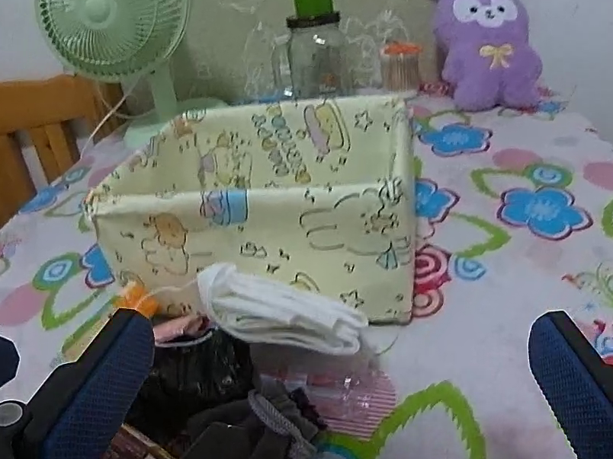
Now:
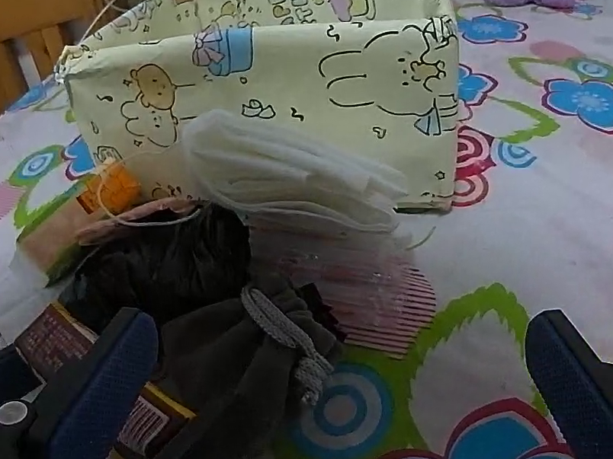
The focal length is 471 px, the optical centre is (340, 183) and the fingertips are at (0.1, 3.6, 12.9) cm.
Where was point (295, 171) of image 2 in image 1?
[283, 314]
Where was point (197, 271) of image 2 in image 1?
[214, 380]
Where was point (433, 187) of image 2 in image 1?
[395, 306]
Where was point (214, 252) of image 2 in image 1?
[226, 365]
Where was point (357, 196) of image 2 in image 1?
[330, 330]
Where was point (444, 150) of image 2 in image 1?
[401, 278]
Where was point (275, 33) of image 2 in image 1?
[264, 196]
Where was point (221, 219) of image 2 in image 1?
[230, 341]
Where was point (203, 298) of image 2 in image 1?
[218, 400]
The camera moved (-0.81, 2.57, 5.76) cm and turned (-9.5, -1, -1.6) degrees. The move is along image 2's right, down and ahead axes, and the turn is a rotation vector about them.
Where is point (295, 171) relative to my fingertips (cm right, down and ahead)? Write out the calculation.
Same point in image 1: (283, 314)
Lens distortion: too large to triangulate
Estimated depth ≈ 13.9 cm
Right of the camera = (x - centre x) × depth / focal length = (295 - 340) × 13.9 / 471 = -1.3 cm
Down from the camera = (y - centre y) × depth / focal length = (171 - 183) × 13.9 / 471 = -0.4 cm
From the fingertips = (right, down, depth) - fingertips = (-1.3, -0.4, 13.9) - (0.1, 3.6, 12.9) = (-1.4, -4.0, 1.0) cm
Between the fingers? no
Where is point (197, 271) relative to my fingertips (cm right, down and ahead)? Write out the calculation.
Same point in image 1: (214, 380)
Lens distortion: too large to triangulate
Estimated depth ≈ 16.1 cm
Right of the camera ≈ -5.1 cm
Down from the camera ≈ 3.2 cm
From the fingertips = (right, down, depth) - fingertips = (-5.1, 3.2, 16.1) - (0.1, 3.6, 12.9) = (-5.2, -0.4, 3.2) cm
Between the fingers? no
